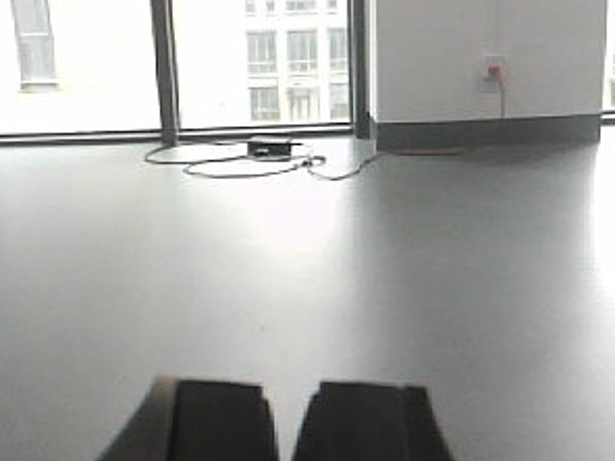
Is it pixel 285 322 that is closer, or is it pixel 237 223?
pixel 285 322

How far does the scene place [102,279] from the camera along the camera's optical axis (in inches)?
105.87

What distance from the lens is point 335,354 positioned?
2226 mm

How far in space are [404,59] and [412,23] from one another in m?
0.13

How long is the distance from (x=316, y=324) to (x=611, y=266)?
831 mm

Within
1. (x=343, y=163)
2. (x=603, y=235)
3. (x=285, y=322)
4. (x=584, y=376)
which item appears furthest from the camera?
(x=343, y=163)

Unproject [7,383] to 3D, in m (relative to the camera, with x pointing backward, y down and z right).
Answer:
(-2.135, 0.323, -0.634)

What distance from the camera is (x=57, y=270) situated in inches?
109.00

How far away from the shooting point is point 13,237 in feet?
9.96

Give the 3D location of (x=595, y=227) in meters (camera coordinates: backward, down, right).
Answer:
(-2.997, -0.009, 0.826)

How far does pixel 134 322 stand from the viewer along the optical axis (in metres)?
2.41

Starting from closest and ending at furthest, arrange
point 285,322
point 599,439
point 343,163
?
1. point 599,439
2. point 285,322
3. point 343,163

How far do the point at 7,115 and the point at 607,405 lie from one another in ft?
9.71

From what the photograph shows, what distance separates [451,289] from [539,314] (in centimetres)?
24.0

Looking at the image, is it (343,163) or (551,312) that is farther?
(343,163)

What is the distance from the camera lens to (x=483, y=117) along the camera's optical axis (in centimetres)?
391.2

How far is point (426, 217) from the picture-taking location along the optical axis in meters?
3.13

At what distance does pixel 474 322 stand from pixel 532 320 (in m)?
0.13

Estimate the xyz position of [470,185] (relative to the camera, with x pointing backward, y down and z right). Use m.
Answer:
(-3.435, -0.149, 0.541)

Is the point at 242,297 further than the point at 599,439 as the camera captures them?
Yes

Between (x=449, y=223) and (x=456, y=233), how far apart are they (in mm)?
91

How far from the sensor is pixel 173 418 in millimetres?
107

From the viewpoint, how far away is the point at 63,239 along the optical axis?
302.2 centimetres
